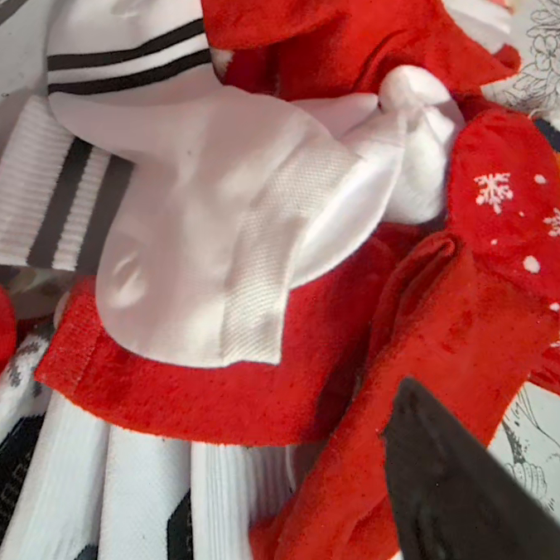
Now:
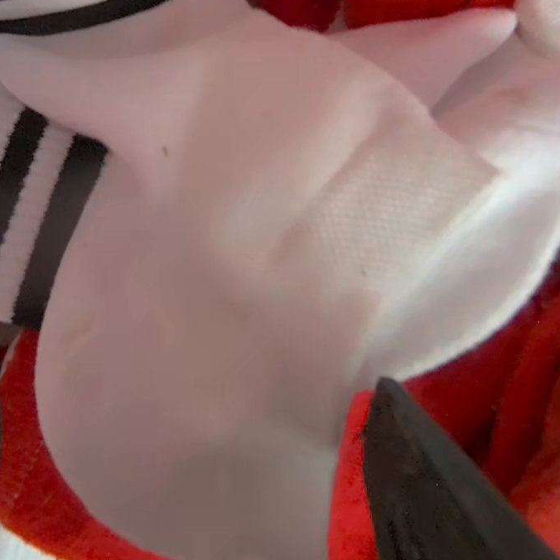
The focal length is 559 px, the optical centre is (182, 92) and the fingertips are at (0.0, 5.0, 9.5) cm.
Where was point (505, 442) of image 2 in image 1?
[375, 340]
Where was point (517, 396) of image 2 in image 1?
[382, 313]
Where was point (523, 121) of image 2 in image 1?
[374, 137]
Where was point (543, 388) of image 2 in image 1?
[395, 304]
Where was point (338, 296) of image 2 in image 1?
[286, 220]
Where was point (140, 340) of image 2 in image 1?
[177, 254]
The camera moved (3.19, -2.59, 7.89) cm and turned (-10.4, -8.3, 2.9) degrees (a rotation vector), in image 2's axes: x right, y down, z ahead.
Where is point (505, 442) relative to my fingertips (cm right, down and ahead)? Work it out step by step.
In image 1: (375, 340)
Lens distortion: small
Without the rotation = (375, 340) rotated by (10.4, 8.3, -2.9) degrees = (466, 226)
Disparity in y = 226 − 442 = -216 px
Pixels from centre = 226 − 92 = 134 px
Depth = (focal length × move down − pixels from centre × move ahead) ÷ disparity = (559 × (-2.59) − 134 × 7.89) ÷ (-216) = (-1447.81 − 1057.26) ÷ (-216) = -2505.07 ÷ (-216) = 11.6 cm
Right of the camera ≈ 6.8 cm
Down from the camera ≈ 6.8 cm
From the fingertips = (right, down, depth) − fingertips = (6.8, 6.8, 11.6) − (0.0, 5.0, 9.5) = (6.8, 1.8, 2.1) cm
Between the fingers? no
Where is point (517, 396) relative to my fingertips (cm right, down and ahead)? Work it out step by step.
In image 1: (382, 313)
Lens distortion: small
Without the rotation = (382, 313) rotated by (10.4, 8.3, -2.9) degrees = (474, 200)
Disparity in y = 200 − 396 = -196 px
Pixels from centre = 200 − 92 = 108 px
Depth = (focal length × move down − pixels from centre × move ahead) ÷ disparity = (559 × (-2.59) − 108 × 7.89) ÷ (-196) = (-1447.81 − 852.12) ÷ (-196) = -2299.93 ÷ (-196) = 11.7 cm
Right of the camera ≈ 7.1 cm
Down from the camera ≈ 6.0 cm
From the fingertips = (right, down, depth) − fingertips = (7.1, 6.0, 11.7) − (0.0, 5.0, 9.5) = (7.1, 1.0, 2.2) cm
Between the fingers? no
